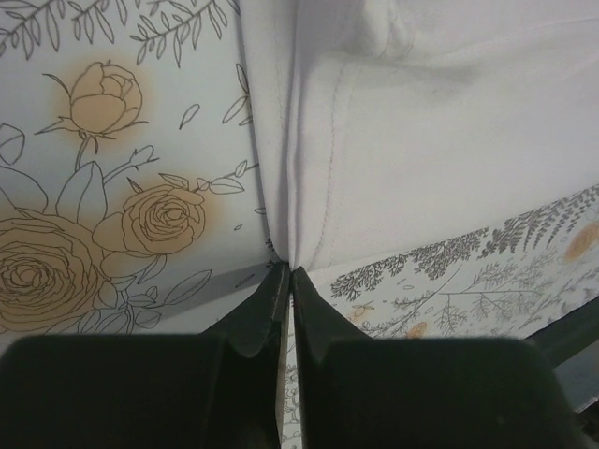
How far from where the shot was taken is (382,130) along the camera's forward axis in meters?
0.14

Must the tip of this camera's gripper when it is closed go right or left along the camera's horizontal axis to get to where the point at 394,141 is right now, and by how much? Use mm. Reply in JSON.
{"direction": "right", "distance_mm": 43}

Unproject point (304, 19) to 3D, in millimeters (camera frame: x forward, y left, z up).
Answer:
(107, -4, 61)

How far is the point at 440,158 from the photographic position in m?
0.17

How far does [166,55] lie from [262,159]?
0.04 meters

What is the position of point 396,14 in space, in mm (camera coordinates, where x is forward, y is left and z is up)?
(117, -34, 69)

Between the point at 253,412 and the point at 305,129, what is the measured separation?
0.09m

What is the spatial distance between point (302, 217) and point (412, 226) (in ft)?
0.21

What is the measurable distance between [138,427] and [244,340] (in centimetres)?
4.5

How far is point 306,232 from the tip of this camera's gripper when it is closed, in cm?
1.8

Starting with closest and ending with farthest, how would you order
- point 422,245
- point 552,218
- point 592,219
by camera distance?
point 422,245
point 552,218
point 592,219

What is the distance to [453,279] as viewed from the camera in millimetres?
227

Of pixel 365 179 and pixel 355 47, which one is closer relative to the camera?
pixel 355 47

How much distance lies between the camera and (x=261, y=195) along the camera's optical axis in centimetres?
13.0

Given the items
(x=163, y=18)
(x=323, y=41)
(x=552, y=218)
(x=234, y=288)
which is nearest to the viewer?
(x=163, y=18)

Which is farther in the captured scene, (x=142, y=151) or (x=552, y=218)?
(x=552, y=218)

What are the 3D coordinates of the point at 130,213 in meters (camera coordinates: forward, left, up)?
(0.112, 0.049, 0.004)

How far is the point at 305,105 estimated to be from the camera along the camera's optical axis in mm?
120

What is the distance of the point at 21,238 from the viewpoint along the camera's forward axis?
3.99 inches

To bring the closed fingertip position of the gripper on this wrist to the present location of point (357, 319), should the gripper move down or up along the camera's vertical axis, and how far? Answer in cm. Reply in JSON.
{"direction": "down", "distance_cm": 3.2}

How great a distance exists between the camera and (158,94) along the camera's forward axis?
0.323ft

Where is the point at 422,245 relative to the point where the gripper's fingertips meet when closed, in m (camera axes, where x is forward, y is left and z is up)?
(0.040, -0.069, 0.009)

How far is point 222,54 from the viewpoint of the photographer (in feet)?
0.33

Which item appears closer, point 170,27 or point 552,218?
point 170,27

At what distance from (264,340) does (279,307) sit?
23mm

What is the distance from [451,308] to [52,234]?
232 millimetres

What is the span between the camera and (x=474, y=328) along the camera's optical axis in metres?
0.28
